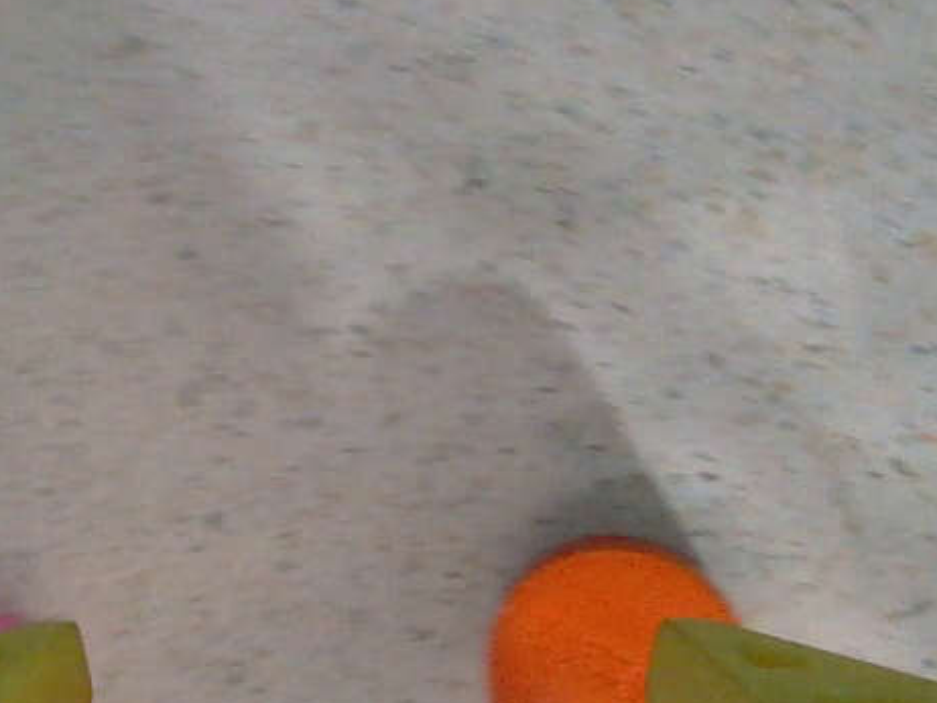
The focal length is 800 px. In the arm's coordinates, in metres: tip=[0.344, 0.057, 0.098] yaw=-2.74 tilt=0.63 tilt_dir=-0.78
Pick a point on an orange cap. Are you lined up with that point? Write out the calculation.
Orange cap: at (576, 626)
Going straight down, the gripper lands at: (472, 565)
Error right in the image ≈ 0.022 m
Error up in the image ≈ -0.009 m
Image right, in the arm's axes = (cos(yaw), sin(yaw)) = (cos(-2.74), sin(-2.74)) = (-0.920, -0.391)
Image up, in the arm's axes = (-sin(yaw), cos(yaw)) = (0.391, -0.920)
Move = error right × image right + error up × image up = 0.022 × (-0.920, -0.391) + (-0.009) × (0.391, -0.920) = (-0.024, 0.000) m
New position = tip + move = (0.344, 0.057) + (-0.024, 0.000) = (0.320, 0.057) m
Distance to move = √((-0.024)² + 0.000²) = 0.024 m
Lined up (within 0.02 m)? 0.024 ≥ 0.02, so no
